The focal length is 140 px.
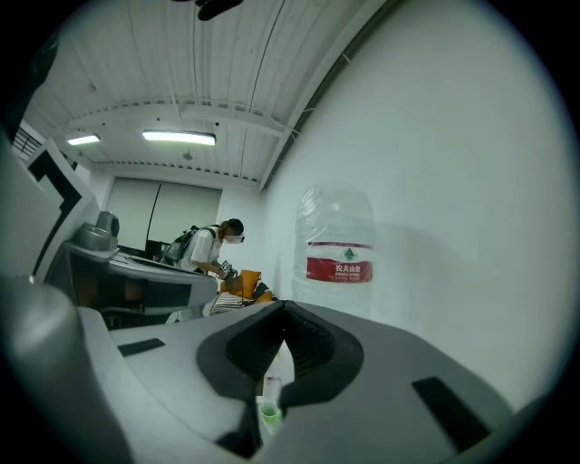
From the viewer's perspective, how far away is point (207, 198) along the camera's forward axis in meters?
3.050

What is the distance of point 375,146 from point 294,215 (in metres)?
0.943

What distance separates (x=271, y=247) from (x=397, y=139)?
72.55 inches

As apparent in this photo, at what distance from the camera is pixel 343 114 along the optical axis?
73.0 cm

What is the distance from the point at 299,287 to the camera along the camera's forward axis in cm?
38.7

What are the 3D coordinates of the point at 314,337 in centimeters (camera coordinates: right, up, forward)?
(1.6, -6.0, 6.8)

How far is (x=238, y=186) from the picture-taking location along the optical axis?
318.2 cm

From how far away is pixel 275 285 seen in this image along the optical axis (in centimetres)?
153.9

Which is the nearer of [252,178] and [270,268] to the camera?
[270,268]

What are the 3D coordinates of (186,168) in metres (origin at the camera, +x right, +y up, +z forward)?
(-2.495, 1.653, 2.726)

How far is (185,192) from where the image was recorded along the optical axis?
289.2 cm

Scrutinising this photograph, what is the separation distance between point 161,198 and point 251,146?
268.5 centimetres

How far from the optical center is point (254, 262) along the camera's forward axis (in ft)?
9.795

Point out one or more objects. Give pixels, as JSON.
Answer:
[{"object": "water bottle", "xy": [339, 250]}]

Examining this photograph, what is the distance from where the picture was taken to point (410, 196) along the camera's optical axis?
0.353 meters

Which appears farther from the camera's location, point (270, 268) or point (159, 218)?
point (159, 218)

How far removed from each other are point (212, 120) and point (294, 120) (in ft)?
3.524

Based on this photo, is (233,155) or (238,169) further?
(238,169)
